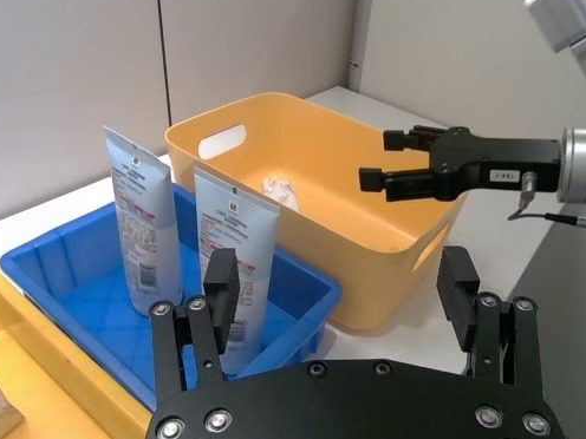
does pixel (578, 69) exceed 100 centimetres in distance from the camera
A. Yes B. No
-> B
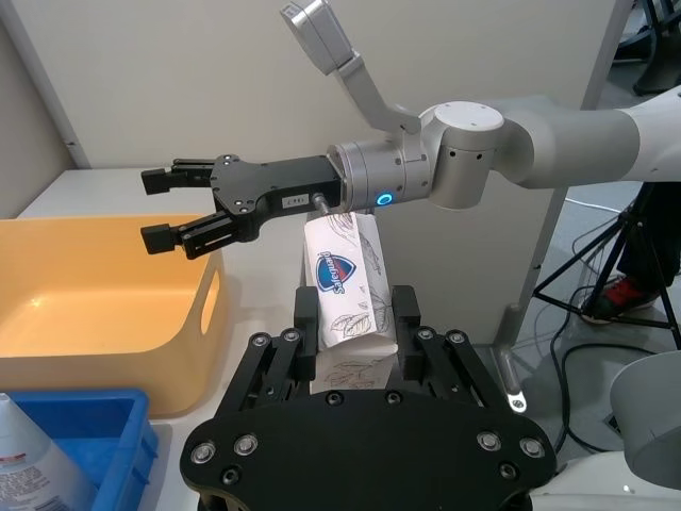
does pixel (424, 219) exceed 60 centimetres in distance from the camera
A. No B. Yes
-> B
